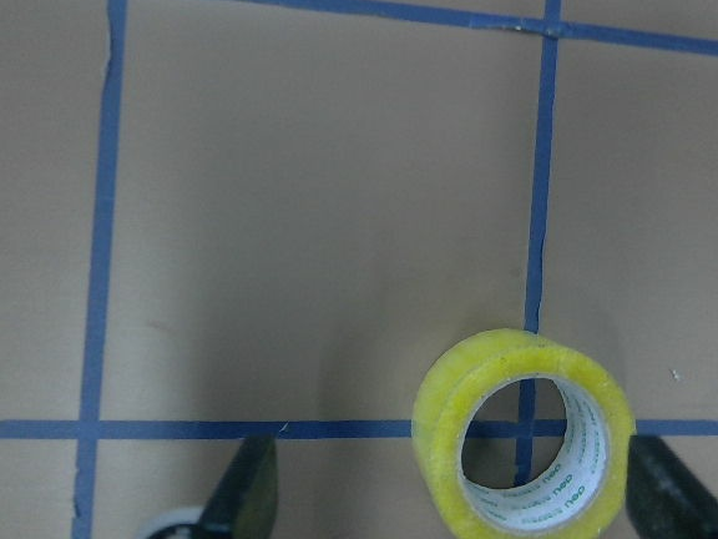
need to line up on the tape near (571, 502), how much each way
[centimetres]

right: 7.7, down: 9.8

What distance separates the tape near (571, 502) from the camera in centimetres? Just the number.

30.9

